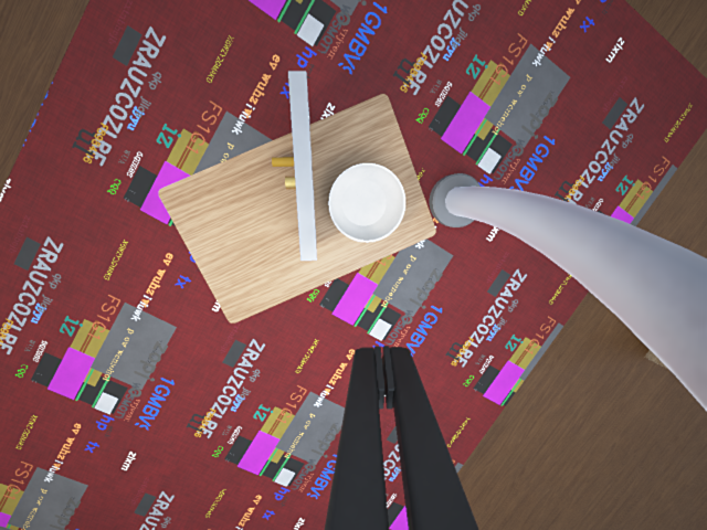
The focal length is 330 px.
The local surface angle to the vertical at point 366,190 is 90°.
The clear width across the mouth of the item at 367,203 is 11.5 cm.
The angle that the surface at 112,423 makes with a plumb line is 90°.
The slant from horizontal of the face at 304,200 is 0°.
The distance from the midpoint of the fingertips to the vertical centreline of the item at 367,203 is 7.3 cm.
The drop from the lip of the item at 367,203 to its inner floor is 3.9 cm.
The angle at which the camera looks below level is 77°.
